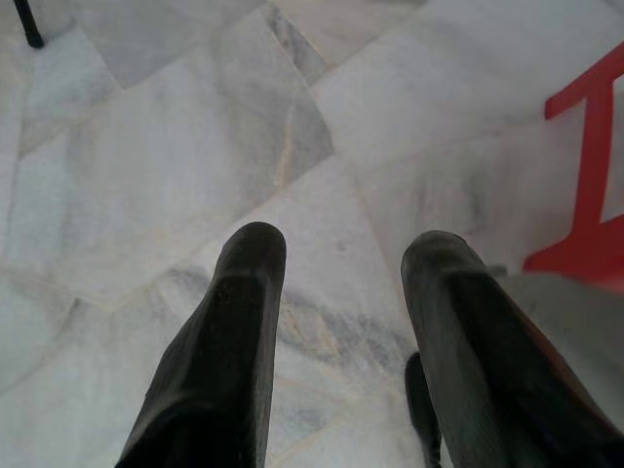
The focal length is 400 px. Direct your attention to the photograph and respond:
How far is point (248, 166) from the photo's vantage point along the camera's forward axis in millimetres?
633

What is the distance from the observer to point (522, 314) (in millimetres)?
66

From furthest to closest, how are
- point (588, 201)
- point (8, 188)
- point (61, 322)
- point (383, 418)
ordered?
point (8, 188)
point (61, 322)
point (383, 418)
point (588, 201)

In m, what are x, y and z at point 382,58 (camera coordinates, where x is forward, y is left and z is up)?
(0.664, -0.114, 0.296)

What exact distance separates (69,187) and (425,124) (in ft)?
1.95

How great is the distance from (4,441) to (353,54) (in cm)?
79.4

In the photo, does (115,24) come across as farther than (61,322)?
Yes

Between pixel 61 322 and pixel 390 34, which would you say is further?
pixel 390 34

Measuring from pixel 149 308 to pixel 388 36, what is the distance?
593 millimetres

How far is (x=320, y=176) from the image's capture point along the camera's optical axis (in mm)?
618

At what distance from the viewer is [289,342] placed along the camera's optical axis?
1.839 feet

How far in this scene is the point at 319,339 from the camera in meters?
0.56

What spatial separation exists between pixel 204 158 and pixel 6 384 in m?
0.45

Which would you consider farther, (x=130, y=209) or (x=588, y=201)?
(x=130, y=209)

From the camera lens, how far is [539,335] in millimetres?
63

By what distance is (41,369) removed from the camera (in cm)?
58.0

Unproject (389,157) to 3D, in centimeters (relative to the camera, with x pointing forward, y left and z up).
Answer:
(61.8, -11.6, 11.9)

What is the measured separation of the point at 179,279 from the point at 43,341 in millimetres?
225

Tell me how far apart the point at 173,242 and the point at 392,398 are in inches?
15.61

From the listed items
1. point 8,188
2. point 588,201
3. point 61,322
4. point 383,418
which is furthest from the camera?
point 8,188

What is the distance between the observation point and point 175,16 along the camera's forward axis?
0.72 m

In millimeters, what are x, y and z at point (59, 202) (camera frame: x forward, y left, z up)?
(647, 422, 51)

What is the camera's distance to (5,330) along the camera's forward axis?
59.8cm
